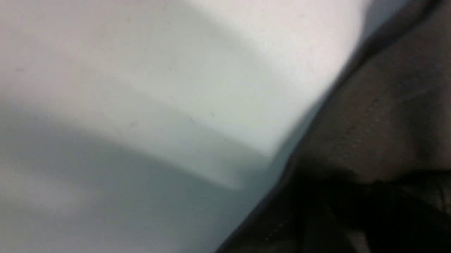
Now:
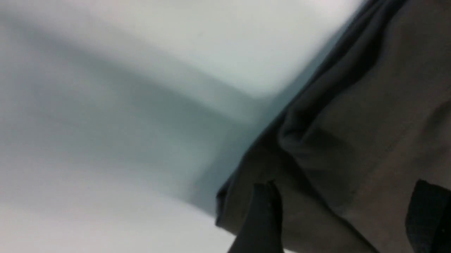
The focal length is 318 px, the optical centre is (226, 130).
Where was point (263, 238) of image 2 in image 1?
on the gripper
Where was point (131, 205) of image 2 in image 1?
out of view
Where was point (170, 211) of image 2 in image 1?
out of view
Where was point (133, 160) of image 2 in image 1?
out of view
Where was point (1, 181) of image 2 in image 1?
out of view
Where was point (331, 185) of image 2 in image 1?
out of view
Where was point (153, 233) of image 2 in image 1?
out of view
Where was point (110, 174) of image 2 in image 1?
out of view
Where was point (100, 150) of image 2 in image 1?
out of view
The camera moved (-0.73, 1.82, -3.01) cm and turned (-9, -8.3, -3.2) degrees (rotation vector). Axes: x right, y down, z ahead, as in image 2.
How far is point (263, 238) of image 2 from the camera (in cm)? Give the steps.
Match in image 1: it moves with the camera, so can't triangulate
Depth by eye ≈ 8.5 cm
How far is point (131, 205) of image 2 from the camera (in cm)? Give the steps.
Match in image 1: out of view, so can't triangulate
Depth by eye ≈ 14.6 cm
